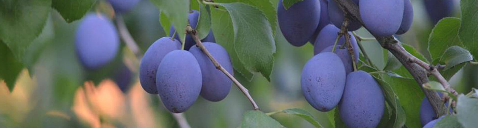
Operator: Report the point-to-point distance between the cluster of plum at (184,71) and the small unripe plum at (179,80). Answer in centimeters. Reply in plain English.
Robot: The cluster of plum at (184,71) and the small unripe plum at (179,80) are 0.7 cm apart.
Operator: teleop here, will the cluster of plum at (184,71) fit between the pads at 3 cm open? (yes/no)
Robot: No
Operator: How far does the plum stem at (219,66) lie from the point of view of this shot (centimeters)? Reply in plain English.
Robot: The distance between the lens and the plum stem at (219,66) is 79.3 cm.
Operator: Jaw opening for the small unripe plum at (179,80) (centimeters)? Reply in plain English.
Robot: From the image, the width of the small unripe plum at (179,80) is estimated at 3.1 cm.
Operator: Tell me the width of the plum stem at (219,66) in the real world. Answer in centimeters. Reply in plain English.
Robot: The plum stem at (219,66) has a width of 0.4 cm.
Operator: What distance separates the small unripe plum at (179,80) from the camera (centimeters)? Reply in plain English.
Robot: The camera is separated from the small unripe plum at (179,80) by 77.9 cm.
